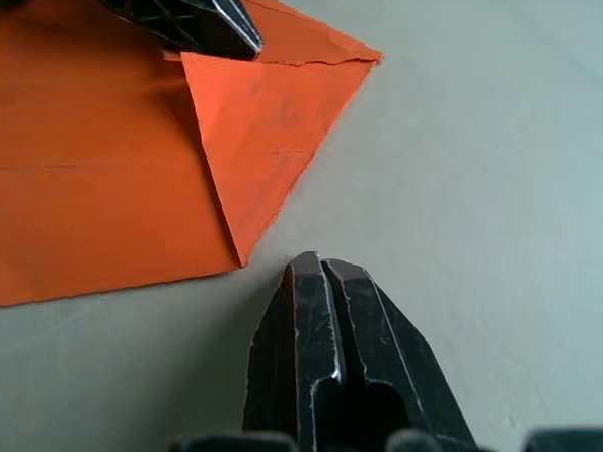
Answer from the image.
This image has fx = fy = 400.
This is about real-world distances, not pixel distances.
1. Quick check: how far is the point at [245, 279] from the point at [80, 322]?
Approximately 4.0 cm.
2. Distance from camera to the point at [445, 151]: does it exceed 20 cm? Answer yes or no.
No.
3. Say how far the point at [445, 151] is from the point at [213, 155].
Approximately 7.9 cm.
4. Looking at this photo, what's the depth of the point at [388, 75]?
Approximately 15.0 cm.
